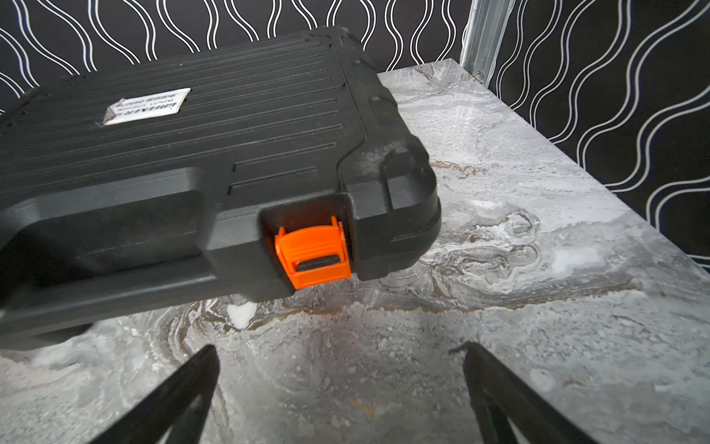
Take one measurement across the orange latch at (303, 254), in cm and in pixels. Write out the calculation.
True span: about 3.7 cm
Endpoints: (279, 260), (346, 246)
Span in pixels = sqrt((346 - 279)^2 + (260 - 246)^2) = 68 px
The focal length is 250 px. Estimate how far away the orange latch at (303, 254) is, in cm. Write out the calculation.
Depth = focal length * true span / span in pixels = 250 * 3.7 / 68 = 13.6 cm
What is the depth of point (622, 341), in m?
0.136
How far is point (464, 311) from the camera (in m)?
0.154
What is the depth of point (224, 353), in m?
0.153
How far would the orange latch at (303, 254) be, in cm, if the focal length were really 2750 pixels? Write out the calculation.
Depth = focal length * true span / span in pixels = 2750 * 3.7 / 68 = 149.6 cm
